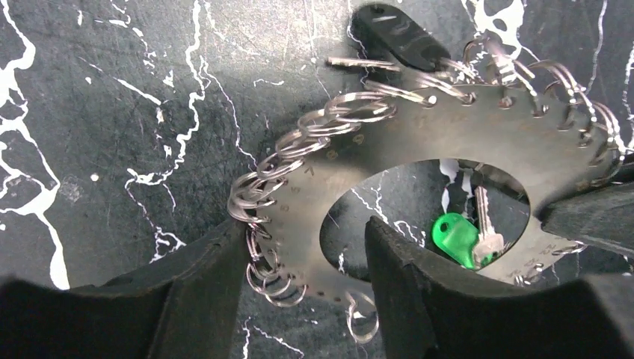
remaining gripper advance to the green key at pixel (454, 232) (cm) ... 1.2
L/R of the green key at pixel (454, 232) w.r.t. gripper ... right
